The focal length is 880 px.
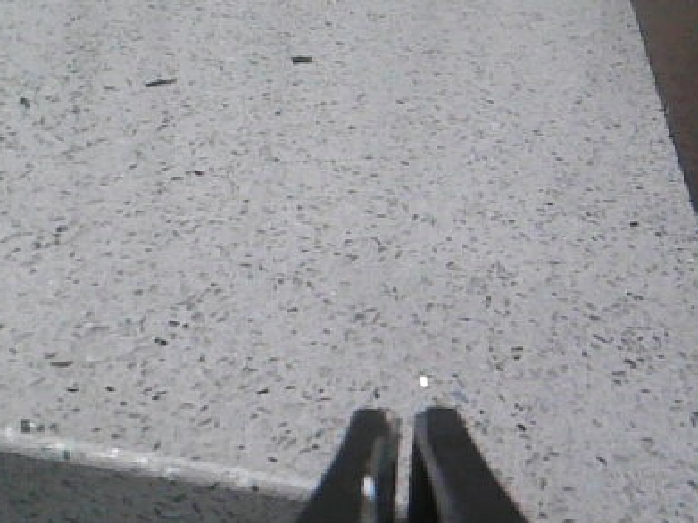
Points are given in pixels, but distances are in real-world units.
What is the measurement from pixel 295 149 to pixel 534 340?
9.8 cm

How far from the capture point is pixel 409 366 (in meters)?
0.20

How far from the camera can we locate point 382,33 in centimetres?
34.5

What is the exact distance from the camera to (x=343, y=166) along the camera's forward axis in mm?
262

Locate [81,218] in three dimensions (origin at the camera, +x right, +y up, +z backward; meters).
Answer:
(-0.067, 0.011, -0.229)

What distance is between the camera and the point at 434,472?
3.72 inches

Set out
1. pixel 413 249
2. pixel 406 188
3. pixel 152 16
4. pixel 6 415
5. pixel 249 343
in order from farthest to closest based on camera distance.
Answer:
pixel 152 16, pixel 406 188, pixel 413 249, pixel 249 343, pixel 6 415

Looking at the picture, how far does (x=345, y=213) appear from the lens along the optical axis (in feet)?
0.80

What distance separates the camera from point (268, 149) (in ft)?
0.87

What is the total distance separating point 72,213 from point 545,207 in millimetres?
131

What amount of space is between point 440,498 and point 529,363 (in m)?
0.12

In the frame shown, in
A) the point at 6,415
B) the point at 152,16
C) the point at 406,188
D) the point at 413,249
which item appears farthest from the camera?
the point at 152,16

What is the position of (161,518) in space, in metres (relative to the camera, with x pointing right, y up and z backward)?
(-0.036, -0.050, -0.177)

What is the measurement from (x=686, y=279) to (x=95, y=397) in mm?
154

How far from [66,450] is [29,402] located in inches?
0.58

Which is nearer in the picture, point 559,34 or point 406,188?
point 406,188

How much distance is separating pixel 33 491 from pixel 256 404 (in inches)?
1.76

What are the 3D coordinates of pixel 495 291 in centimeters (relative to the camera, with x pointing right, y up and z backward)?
(3.7, -0.8, -22.3)

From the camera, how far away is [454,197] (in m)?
0.26

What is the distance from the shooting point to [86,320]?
0.20 m

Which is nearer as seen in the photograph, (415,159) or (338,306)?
(338,306)

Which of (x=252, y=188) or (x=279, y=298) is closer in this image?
(x=279, y=298)

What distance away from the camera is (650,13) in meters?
0.36
